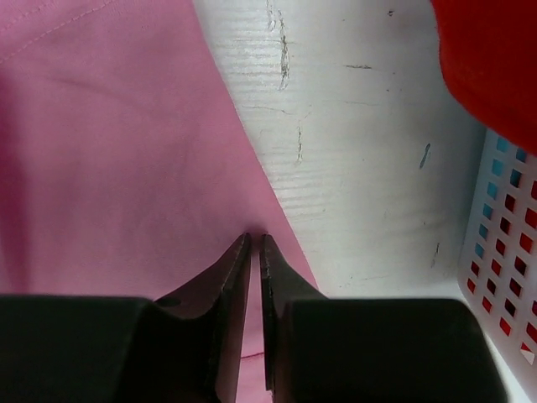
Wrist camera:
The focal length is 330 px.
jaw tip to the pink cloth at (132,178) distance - 5.8 centimeters
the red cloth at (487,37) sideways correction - 5.7 centimeters right
